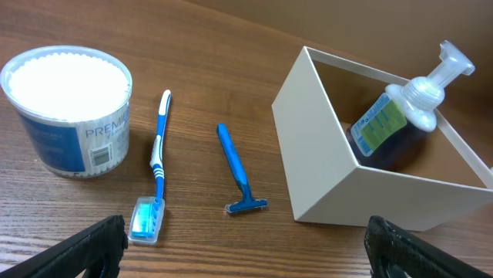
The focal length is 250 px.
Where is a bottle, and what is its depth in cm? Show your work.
Position in the image: (397, 122)
Edge pixels: (388, 85), (433, 130)
Apparent size = sqrt((433 - 388)^2 + (130 - 85)^2) = 64 px
Real size: about 7.6 cm
Distance from the camera = focal length * real size / apparent size = 250 * 7.6 / 64 = 29.7 cm
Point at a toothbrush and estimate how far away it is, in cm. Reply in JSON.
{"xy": [148, 215], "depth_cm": 20.8}
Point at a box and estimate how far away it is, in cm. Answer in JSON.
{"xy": [434, 189], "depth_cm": 22.5}
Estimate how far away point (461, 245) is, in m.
0.32
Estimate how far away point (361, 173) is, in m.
0.20
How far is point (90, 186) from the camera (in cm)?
21.8
